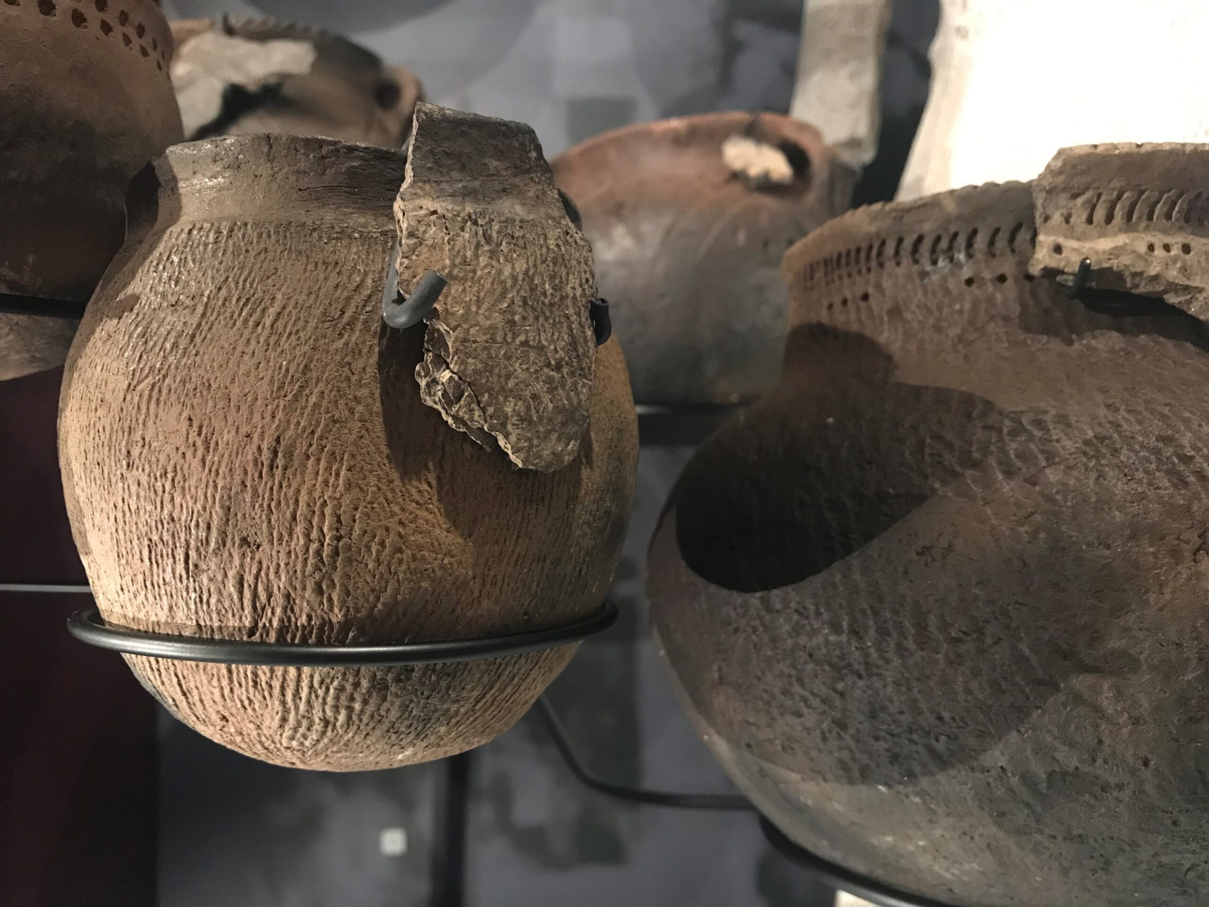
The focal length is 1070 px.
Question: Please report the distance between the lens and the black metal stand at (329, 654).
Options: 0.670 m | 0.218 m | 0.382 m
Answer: 0.382 m

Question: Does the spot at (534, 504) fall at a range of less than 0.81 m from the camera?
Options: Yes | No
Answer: Yes

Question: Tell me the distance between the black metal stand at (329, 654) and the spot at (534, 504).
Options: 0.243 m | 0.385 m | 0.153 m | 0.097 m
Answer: 0.097 m

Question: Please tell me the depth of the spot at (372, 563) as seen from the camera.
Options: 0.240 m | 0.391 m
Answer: 0.391 m

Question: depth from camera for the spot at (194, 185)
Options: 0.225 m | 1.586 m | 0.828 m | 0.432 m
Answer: 0.432 m

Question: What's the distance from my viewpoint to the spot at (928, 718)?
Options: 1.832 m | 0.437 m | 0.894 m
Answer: 0.437 m

